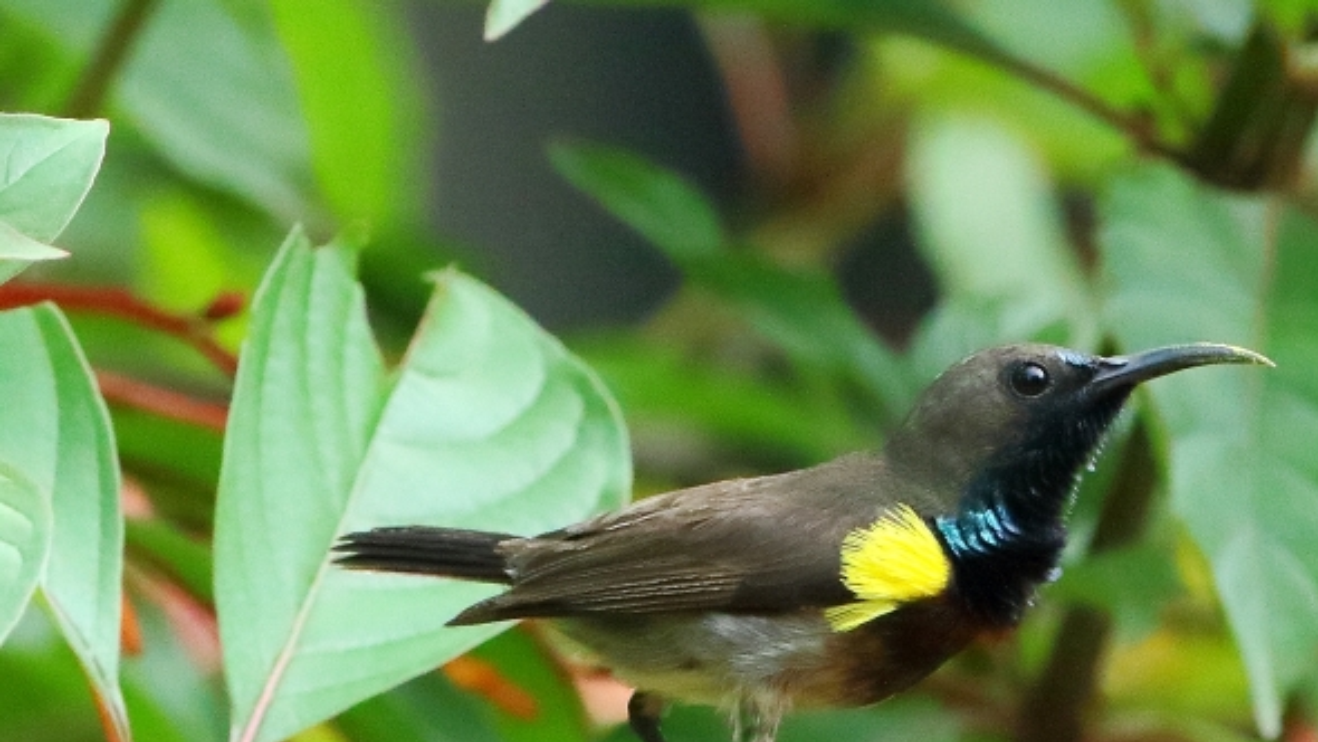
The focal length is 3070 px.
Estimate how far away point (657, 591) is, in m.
0.342
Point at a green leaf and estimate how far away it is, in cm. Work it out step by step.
Pixel: (1294, 421)
Endpoints: (1231, 197), (1276, 729)
Size in the image = sqrt((1276 - 1231)^2 + (729 - 197)^2) = 534 px
Actual size: about 6.5 cm
Distance from the camera = focal length * actual size / size in the image = 3070 * 6.5 / 534 = 37.4 cm
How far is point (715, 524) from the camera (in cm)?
34.5
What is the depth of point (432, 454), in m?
0.352
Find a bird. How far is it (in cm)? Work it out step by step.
Pixel: (812, 564)
Endpoints: (450, 624), (1267, 363)
Size in the image = sqrt((1267 - 450)^2 + (624 - 363)^2) = 858 px
Actual size: about 9.7 cm
Distance from the camera = focal length * actual size / size in the image = 3070 * 9.7 / 858 = 34.7 cm
